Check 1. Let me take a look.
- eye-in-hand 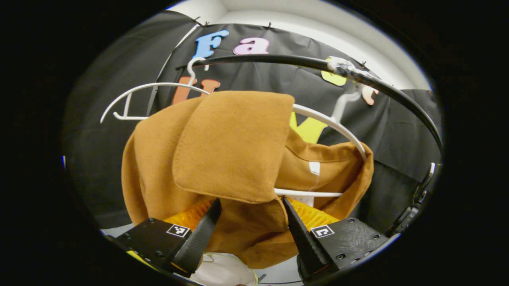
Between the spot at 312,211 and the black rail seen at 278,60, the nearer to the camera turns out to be the spot at 312,211.
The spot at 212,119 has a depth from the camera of 0.08 m.
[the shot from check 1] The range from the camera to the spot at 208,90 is 0.64 m.
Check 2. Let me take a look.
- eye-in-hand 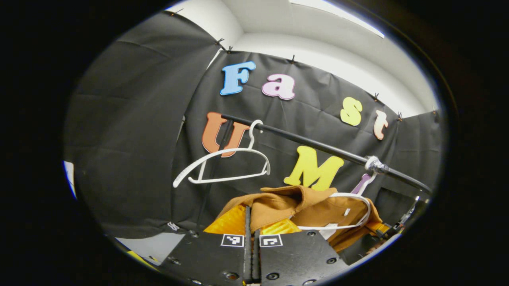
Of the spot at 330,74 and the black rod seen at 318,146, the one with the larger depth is the spot at 330,74.
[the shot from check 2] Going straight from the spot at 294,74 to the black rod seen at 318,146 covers 0.79 m.
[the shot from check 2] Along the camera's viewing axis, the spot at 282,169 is 0.74 m out.
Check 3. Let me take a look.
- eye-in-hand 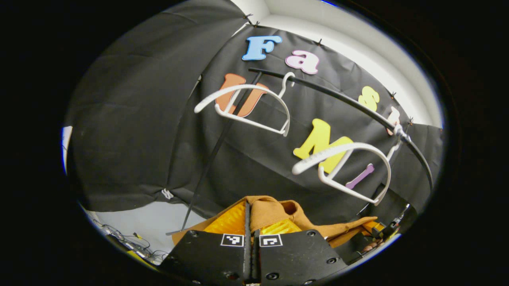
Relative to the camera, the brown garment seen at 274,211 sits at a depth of 0.10 m.
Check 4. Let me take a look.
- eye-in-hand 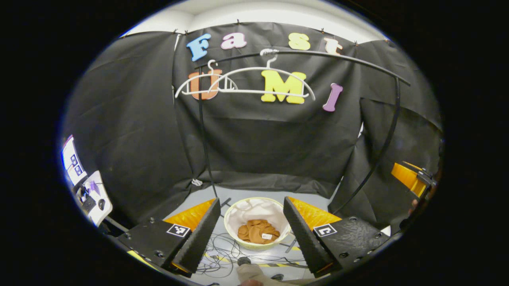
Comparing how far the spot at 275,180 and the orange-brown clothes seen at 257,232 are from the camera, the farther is the spot at 275,180.
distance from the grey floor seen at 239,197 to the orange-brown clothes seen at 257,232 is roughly 0.65 m
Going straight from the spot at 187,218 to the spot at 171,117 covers 1.14 m.
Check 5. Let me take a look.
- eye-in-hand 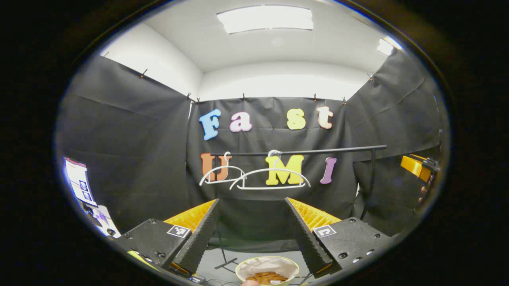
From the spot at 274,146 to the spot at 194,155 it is 0.78 m.
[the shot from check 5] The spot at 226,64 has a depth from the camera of 2.23 m.
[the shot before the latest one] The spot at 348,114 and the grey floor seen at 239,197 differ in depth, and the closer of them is the spot at 348,114.
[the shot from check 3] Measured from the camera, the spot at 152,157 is 0.69 m away.
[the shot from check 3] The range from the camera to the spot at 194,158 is 0.87 m.
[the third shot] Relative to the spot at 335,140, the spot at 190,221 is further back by 0.22 m.
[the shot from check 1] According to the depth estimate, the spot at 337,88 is 0.55 m from the camera.
